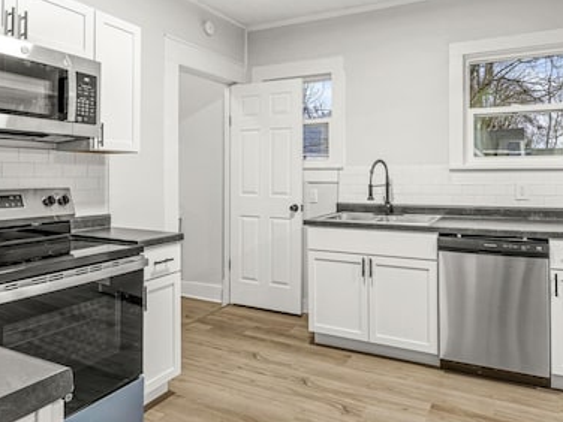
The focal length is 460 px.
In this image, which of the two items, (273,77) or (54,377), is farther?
(273,77)

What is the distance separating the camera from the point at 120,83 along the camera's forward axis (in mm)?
2573

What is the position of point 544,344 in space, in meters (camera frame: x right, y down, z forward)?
(1.51, 0.76, 2.55)

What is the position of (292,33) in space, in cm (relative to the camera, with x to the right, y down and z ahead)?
(11, -163, 407)

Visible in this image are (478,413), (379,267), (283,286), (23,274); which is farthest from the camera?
(283,286)

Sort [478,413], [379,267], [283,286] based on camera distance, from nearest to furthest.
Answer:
1. [478,413]
2. [379,267]
3. [283,286]

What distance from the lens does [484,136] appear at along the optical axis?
3388 mm

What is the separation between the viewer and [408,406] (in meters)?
2.47

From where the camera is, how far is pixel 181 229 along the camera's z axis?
486cm

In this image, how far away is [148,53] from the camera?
3254 mm

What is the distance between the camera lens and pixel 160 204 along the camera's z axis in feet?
11.2

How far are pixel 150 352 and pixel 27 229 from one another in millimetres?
881

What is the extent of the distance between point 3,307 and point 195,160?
304 cm

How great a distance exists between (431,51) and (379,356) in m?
2.33

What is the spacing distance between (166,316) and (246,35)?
114 inches

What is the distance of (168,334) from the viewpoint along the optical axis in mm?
2549

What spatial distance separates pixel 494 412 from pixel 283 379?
1187mm

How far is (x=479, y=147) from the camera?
3407mm

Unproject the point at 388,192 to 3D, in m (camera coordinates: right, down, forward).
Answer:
(0.88, -0.16, 3.67)

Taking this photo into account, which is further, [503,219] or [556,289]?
[503,219]

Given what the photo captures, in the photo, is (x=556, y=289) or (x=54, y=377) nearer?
(x=54, y=377)

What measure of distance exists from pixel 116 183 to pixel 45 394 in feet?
8.12

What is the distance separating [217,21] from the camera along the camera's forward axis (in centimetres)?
393
